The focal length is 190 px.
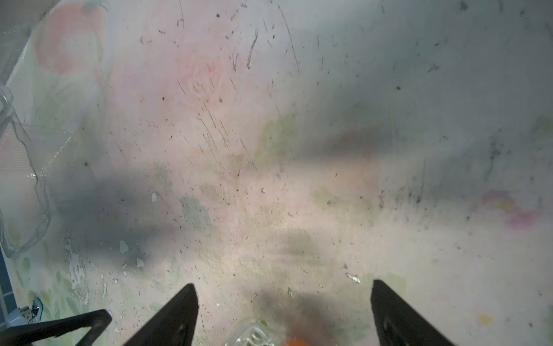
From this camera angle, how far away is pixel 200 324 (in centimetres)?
23.3

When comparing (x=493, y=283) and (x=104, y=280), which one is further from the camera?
(x=104, y=280)

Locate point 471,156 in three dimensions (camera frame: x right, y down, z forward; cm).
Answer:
(12.2, -1.3, 12.3)

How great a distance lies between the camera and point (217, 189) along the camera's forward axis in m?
0.200

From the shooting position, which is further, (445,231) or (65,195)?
(65,195)

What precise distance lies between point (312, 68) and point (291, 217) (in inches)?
4.55

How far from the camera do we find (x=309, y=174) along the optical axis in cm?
16.3

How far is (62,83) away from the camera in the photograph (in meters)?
0.284

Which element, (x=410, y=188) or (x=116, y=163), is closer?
(x=410, y=188)

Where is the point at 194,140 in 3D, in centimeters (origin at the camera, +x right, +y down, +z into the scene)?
(-8.8, -3.7, 20.4)

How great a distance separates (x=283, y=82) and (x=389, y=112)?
3.30 inches

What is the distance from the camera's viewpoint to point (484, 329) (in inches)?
5.15

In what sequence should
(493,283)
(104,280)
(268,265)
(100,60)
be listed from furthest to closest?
(104,280)
(100,60)
(268,265)
(493,283)

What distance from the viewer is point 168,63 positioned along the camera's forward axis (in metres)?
0.206

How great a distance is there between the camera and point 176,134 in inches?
8.37

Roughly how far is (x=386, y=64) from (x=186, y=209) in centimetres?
22.4

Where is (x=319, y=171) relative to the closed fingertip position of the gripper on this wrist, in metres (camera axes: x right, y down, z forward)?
(0.033, -0.057, 0.064)

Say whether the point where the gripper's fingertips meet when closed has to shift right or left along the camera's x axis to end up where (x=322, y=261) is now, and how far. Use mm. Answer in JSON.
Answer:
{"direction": "right", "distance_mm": 37}

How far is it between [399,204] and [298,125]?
3.71 inches

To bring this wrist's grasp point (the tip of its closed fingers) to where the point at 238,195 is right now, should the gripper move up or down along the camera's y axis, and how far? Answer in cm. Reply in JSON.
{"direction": "up", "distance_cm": 3.6}

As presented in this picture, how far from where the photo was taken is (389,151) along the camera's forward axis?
0.140 m

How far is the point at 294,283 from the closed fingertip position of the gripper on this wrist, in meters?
0.094

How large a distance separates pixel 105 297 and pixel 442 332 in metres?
0.430

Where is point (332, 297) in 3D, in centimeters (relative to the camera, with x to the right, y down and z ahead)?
(4.7, 9.5, 16.7)

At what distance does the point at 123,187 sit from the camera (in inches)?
10.14

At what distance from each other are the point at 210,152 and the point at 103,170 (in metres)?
0.191

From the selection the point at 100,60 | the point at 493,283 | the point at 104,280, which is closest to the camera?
the point at 493,283
